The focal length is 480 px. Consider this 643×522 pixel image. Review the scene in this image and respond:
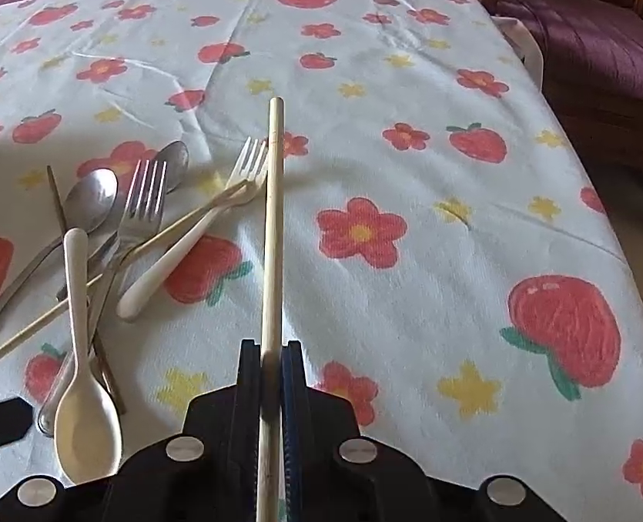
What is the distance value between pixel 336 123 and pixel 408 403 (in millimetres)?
231

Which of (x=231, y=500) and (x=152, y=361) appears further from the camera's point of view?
(x=152, y=361)

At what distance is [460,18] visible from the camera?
0.54 meters

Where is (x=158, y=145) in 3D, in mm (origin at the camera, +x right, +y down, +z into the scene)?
(-125, -89, 343)

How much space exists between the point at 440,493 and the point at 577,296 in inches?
9.31

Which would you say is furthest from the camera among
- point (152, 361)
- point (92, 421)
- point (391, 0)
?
point (391, 0)

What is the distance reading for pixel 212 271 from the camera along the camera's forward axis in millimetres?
268

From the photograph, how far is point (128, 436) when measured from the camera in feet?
0.66

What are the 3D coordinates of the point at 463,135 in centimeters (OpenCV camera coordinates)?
(11.7, -10.0, 36.5)

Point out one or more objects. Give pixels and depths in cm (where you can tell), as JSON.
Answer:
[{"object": "pale wooden chopstick", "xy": [271, 252]}, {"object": "purple-cushioned bench", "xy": [620, 52], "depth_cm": 74.2}, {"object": "strawberry-print cloth", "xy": [350, 91], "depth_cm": 40.2}]

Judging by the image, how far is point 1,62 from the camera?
18.08 inches

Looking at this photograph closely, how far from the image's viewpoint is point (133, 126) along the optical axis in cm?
35.9

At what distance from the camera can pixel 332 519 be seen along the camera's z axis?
2.78 inches

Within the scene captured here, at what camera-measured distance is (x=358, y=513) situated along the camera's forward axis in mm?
72

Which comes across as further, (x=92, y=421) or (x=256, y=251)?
(x=256, y=251)

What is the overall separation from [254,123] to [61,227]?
0.555 feet

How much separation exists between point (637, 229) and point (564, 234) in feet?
3.29

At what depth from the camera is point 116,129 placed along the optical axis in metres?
0.36
